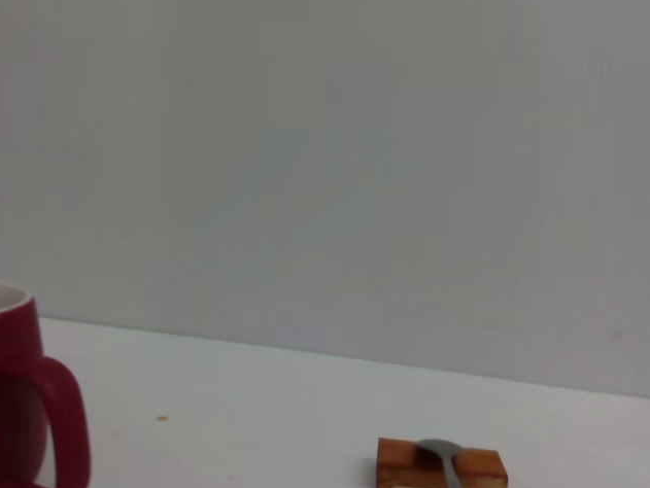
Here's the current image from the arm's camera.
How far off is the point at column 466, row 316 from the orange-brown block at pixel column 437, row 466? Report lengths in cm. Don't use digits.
Twenty centimetres.
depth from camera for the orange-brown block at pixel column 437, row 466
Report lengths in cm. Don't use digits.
Twenty-nine centimetres.
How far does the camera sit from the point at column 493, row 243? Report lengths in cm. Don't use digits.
Forty-six centimetres.
